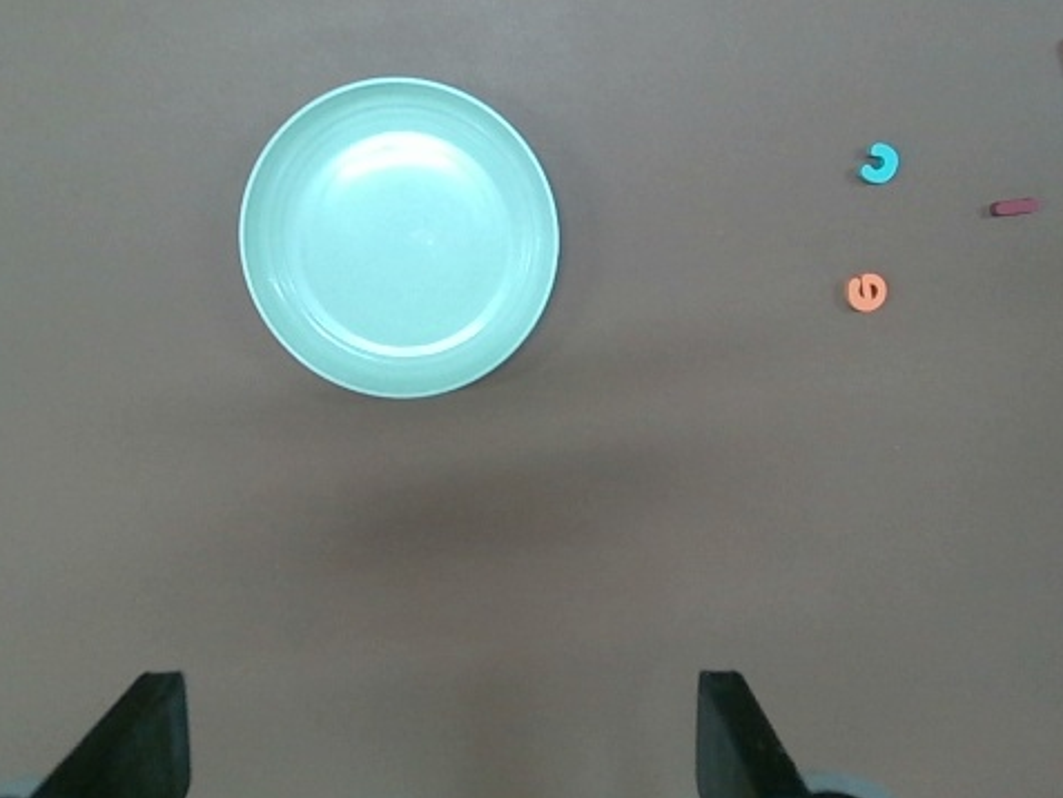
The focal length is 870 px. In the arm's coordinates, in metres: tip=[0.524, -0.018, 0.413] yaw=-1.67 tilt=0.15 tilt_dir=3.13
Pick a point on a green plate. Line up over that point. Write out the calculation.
Green plate: at (397, 237)
Where the gripper would land: (473, 310)
Error right in the picture ≈ -0.047 m
Error up in the picture ≈ 0.049 m
Picture right, in the arm's axes = (cos(yaw), sin(yaw)) = (cos(-1.67), sin(-1.67)) = (-0.099, -0.995)
Picture up, in the arm's axes = (-sin(yaw), cos(yaw)) = (0.995, -0.099)
Move = error right × picture right + error up × picture up = -0.047 × (-0.099, -0.995) + 0.049 × (0.995, -0.099) = (0.053, 0.042) m
Target = tip + move = (0.524, -0.018) + (0.053, 0.042) = (0.577, 0.024) m
Distance to move = √(0.053² + 0.042²) = 0.068 m
Lined up before moving (within 0.02 m)? 0.068 ≥ 0.02, so no
